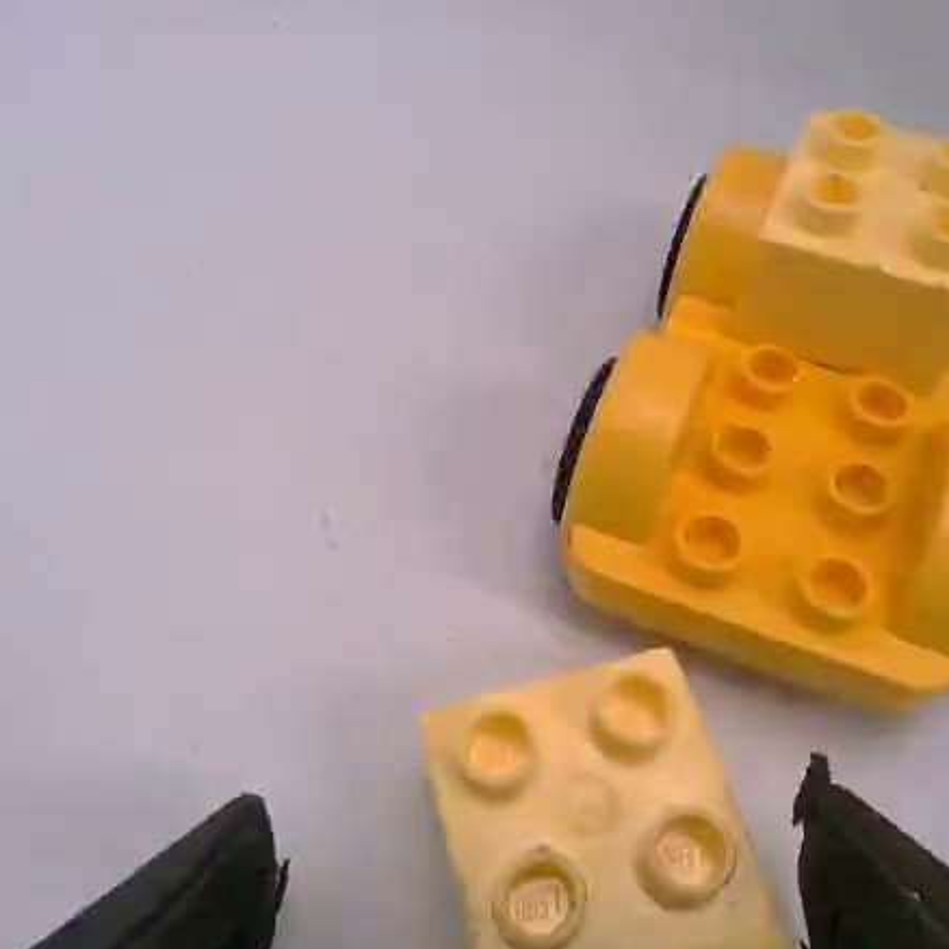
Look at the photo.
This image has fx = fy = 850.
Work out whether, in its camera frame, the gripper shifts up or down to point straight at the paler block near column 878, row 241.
up
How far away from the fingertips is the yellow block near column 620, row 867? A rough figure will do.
1 centimeter
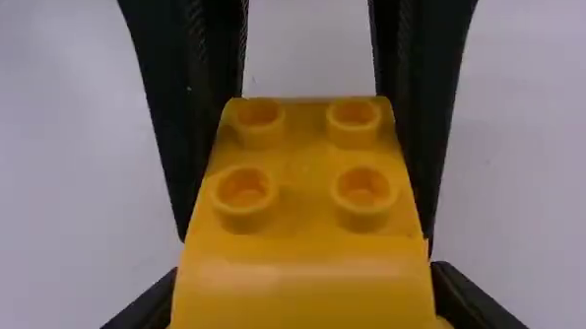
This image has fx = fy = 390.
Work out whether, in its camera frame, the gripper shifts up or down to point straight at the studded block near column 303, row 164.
up
